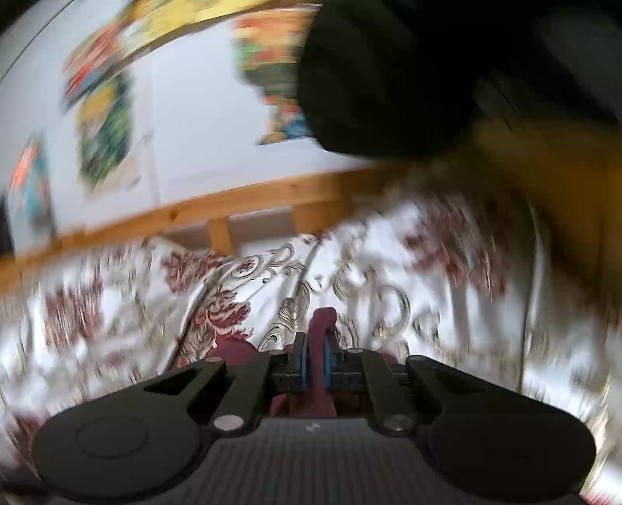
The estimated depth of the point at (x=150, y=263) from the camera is 571 millimeters.
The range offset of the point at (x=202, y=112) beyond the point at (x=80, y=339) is 202 millimeters.
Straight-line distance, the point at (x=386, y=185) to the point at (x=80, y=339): 655 millimeters.
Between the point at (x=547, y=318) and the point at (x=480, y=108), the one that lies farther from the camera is the point at (x=480, y=108).
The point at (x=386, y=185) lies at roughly 532 millimeters from the camera.
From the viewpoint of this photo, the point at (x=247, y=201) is 574 millimeters away.
